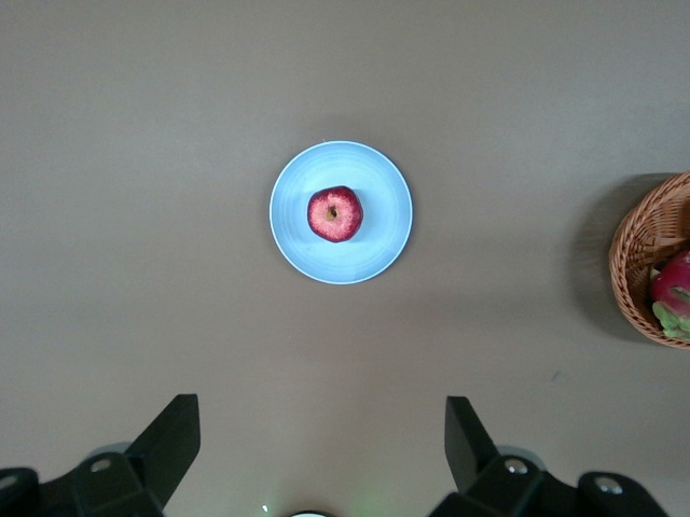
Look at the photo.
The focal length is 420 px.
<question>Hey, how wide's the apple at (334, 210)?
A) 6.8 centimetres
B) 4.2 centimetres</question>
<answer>A)</answer>
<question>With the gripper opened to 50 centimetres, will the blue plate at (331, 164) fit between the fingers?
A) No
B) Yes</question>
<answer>B)</answer>
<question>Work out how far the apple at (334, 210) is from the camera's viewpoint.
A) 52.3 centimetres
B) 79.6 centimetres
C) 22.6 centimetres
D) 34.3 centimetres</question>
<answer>A)</answer>
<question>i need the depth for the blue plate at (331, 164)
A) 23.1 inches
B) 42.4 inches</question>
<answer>A)</answer>
